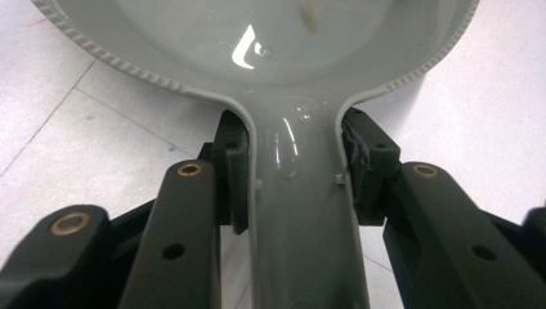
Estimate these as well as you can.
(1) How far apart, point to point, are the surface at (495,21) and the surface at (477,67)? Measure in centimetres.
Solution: Straight line: 3.0 cm.
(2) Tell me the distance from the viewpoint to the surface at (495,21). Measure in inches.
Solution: About 5.5 in.
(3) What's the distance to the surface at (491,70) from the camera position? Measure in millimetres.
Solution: 136 mm, roughly.
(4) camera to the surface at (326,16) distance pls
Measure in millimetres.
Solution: I'd estimate 117 mm.
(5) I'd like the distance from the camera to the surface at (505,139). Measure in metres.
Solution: The depth is 0.131 m.
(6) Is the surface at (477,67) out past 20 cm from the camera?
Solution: no
